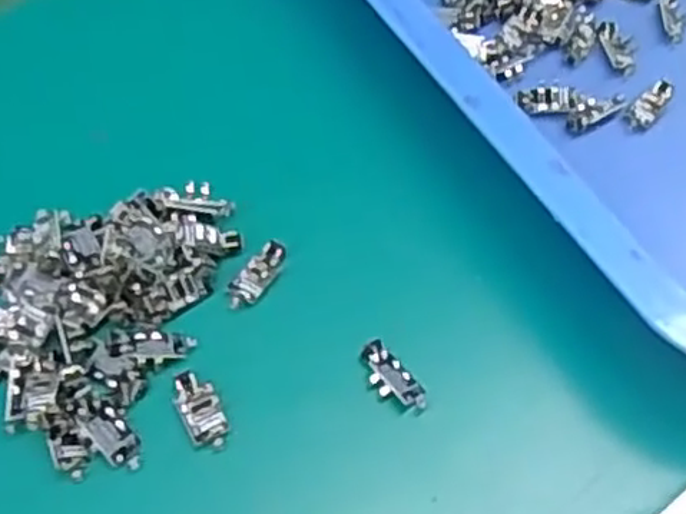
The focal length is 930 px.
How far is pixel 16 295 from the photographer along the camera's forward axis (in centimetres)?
30.2

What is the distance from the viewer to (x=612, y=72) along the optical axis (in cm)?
36.0

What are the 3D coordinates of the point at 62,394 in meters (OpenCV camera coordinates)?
(-0.083, 0.041, 0.286)

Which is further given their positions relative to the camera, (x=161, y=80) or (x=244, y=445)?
(x=161, y=80)

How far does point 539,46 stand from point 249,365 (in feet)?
0.567

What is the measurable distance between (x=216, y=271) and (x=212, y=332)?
2.2 centimetres

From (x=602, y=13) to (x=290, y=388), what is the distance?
0.201m

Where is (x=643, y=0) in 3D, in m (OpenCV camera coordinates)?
(0.126, -0.107, 0.378)

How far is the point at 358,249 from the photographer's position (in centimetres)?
32.5

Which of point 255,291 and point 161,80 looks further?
point 161,80

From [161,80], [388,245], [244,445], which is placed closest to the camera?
[244,445]

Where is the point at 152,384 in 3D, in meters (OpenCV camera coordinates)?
(-0.058, 0.039, 0.292)

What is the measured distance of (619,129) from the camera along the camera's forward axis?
346mm

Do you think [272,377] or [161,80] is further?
[161,80]

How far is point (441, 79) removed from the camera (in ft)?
1.045

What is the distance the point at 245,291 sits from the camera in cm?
31.0

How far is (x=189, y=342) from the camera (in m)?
0.300

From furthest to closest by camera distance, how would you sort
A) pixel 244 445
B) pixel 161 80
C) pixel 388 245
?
pixel 161 80 > pixel 388 245 > pixel 244 445

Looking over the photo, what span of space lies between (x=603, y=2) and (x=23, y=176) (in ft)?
0.778

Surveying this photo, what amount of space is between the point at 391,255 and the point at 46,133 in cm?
13.5

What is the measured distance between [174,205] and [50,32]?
11.3 cm

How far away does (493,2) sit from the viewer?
0.377 metres

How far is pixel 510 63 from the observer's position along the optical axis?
1.193 ft
